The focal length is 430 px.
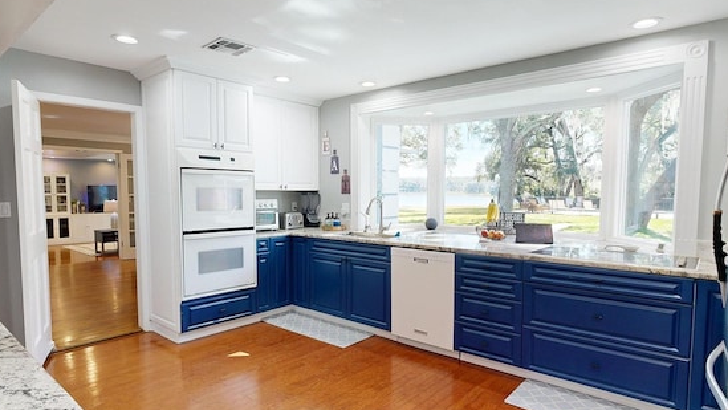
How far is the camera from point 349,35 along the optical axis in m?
2.88

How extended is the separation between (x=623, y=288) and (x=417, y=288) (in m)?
1.45

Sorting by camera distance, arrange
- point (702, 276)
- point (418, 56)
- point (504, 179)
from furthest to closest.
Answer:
point (504, 179) > point (418, 56) > point (702, 276)

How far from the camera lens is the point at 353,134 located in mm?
4569

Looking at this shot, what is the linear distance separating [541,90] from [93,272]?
6.80 meters

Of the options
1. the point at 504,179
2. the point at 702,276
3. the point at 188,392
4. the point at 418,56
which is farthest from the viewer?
the point at 504,179

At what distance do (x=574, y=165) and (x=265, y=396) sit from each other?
3071 mm

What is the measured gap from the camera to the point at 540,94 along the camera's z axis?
142 inches

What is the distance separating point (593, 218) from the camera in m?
3.62

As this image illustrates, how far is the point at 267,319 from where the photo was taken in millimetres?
4269

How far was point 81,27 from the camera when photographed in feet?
8.99

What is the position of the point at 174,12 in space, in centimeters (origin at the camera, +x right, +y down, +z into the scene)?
(-110, -112, 253)

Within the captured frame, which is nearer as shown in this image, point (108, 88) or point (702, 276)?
point (702, 276)

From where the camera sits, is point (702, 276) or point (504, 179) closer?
point (702, 276)

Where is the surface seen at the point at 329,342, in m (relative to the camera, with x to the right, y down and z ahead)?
(-0.29, 1.17, 3.62)

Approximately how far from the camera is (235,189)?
13.0 feet

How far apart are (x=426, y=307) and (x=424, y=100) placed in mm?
1877

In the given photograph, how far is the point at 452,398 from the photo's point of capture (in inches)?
105

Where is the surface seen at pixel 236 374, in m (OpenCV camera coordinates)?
(-0.90, 1.20, 2.99)

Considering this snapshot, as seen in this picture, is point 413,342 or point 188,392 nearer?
point 188,392

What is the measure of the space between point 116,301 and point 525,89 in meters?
4.80

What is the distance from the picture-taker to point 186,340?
3646 mm

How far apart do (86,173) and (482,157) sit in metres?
11.4
